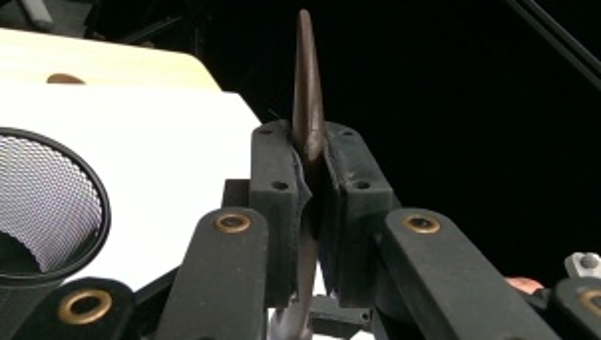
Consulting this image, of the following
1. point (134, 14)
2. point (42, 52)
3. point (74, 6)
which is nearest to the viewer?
point (42, 52)

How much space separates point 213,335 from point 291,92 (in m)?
1.304

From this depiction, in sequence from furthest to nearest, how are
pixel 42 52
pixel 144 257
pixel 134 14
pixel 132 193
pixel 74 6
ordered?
pixel 74 6 → pixel 134 14 → pixel 42 52 → pixel 132 193 → pixel 144 257

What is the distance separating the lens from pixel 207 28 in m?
1.443

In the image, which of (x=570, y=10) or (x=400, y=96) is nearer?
(x=570, y=10)

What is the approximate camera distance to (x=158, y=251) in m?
0.362

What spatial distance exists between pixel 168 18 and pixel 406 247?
1.521m

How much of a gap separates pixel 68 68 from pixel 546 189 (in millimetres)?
1025

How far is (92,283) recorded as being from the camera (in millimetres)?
60

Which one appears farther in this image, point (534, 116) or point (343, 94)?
point (343, 94)

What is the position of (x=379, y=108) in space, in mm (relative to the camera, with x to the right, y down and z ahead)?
(214, -171, 1204)

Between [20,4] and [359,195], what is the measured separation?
1664mm

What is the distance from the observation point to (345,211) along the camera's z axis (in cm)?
8.4

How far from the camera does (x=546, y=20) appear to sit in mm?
976

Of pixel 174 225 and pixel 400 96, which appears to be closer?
pixel 174 225

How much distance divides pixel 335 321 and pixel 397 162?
1.043 meters

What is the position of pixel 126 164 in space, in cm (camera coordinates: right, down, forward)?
(-16.4, -0.6, 39.7)

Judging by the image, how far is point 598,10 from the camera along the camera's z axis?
3.074 feet

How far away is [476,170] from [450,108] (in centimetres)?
16.8

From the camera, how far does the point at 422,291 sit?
6.2 centimetres

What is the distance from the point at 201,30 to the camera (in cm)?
144.8

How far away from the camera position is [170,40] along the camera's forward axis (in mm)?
1452

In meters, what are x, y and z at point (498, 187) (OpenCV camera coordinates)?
(0.484, 0.043, 1.090)
